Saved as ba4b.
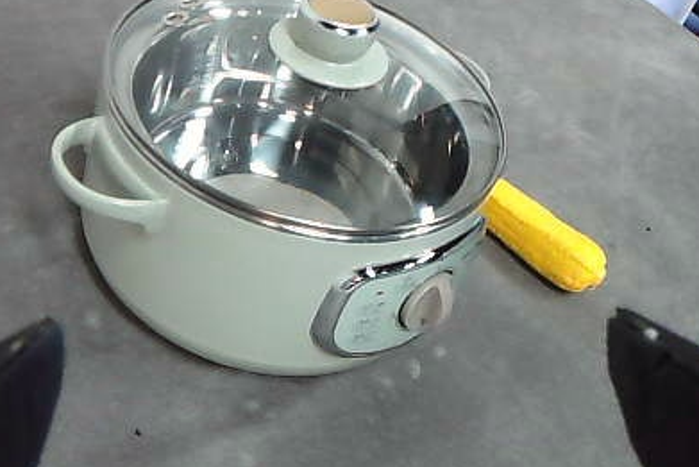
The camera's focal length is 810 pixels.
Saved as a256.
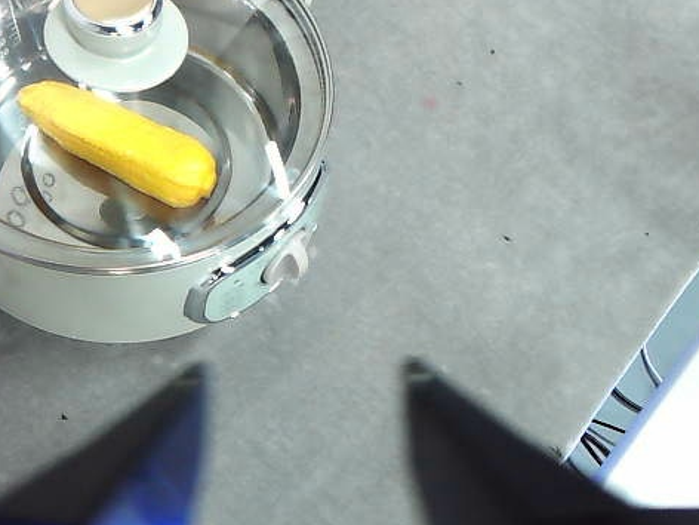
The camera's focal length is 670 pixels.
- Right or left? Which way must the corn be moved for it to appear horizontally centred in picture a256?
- Right
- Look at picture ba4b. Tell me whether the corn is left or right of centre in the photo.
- Right
